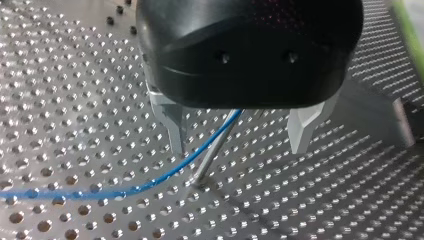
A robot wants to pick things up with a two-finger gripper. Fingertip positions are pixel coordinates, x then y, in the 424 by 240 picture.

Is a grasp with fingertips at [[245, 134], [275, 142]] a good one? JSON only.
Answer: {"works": false, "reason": "misses"}

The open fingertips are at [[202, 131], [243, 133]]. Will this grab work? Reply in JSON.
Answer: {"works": true}

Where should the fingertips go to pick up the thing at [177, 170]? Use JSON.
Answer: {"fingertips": [[218, 111], [225, 158]]}

